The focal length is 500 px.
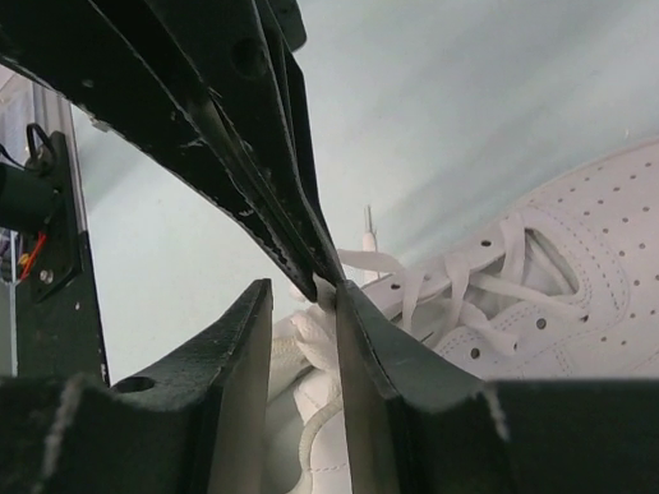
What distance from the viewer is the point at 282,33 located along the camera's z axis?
0.502 ft

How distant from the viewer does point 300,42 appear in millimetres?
169

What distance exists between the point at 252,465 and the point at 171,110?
78mm

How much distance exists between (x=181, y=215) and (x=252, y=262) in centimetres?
9.6

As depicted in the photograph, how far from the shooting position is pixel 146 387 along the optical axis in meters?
0.07

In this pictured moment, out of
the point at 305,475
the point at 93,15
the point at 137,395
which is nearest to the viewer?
the point at 137,395

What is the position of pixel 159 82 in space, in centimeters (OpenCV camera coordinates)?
(-3.7, -3.6, 10.6)

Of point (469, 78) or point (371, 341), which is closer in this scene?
point (371, 341)

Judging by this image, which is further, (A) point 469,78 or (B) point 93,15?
(A) point 469,78

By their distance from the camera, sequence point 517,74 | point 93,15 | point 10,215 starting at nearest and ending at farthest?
1. point 93,15
2. point 517,74
3. point 10,215

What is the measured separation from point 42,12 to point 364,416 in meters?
0.09

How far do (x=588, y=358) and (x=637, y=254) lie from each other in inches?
1.59

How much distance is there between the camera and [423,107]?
0.31 metres

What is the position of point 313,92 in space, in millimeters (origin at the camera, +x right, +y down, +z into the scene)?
(-12, -115, 368)

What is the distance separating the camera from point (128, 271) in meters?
0.43

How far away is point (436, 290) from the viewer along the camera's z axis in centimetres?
18.1

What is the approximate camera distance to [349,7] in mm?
374

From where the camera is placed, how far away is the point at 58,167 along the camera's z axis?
1.715ft

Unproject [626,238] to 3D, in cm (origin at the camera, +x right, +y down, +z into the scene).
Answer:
(10.5, -0.3, 18.0)

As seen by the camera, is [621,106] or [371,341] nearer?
[371,341]

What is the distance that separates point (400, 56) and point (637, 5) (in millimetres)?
135

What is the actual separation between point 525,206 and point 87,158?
47.1 centimetres

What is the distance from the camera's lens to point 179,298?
385mm
